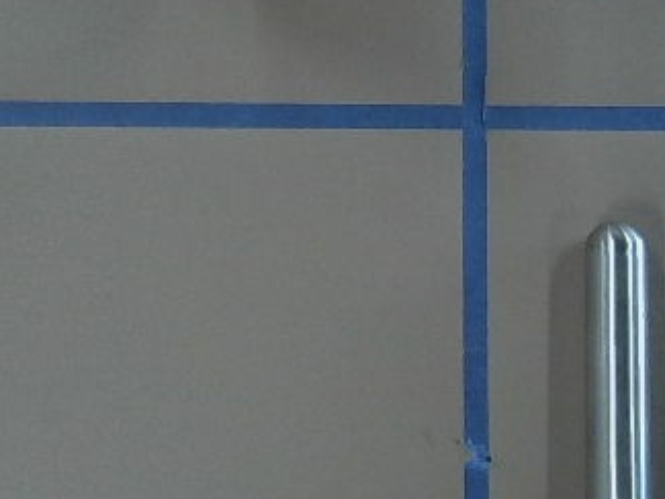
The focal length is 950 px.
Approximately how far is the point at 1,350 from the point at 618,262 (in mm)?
241

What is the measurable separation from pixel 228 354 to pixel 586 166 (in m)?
0.16

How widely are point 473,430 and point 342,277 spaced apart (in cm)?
8.0

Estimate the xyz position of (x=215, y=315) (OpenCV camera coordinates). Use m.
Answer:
(-0.045, 0.026, 0.379)

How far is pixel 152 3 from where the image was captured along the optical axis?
382 mm

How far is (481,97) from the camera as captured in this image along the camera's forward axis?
0.38 m

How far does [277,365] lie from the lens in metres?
0.38

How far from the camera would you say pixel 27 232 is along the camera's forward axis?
0.38m

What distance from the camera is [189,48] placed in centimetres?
38.1

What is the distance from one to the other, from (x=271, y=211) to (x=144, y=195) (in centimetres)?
4.9

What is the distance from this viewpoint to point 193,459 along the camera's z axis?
1.240 feet

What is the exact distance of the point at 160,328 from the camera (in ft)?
1.24

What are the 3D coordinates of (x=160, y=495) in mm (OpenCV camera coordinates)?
(-66, 96, 378)

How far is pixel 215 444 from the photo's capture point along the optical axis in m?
0.38

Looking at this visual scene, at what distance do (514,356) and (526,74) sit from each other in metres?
0.11

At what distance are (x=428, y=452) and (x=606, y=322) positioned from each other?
0.09m

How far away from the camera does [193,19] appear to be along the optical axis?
1.251ft

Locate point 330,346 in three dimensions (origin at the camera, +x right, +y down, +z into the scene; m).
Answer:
(-0.001, 0.038, 0.377)
